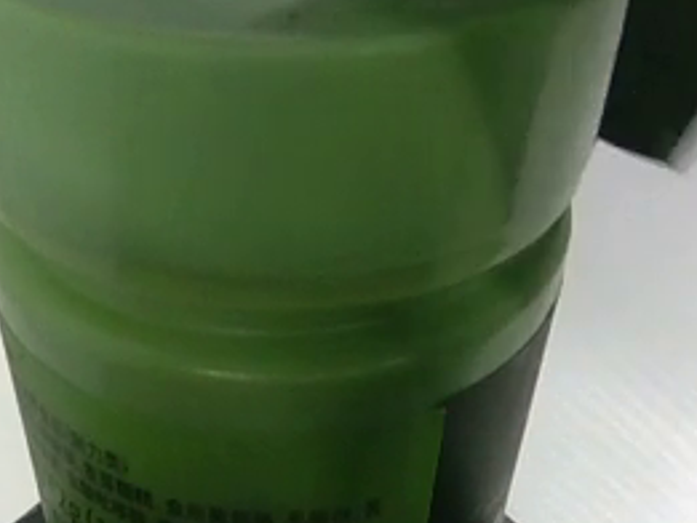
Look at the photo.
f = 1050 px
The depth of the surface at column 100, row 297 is 69 mm.
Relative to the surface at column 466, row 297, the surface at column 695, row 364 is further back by 181 mm.
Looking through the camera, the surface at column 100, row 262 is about 66 mm away.
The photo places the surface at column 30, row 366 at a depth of 77 mm.
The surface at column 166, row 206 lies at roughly 61 mm from the camera.
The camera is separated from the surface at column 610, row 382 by 257 mm.
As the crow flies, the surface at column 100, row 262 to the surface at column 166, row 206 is 8 mm.
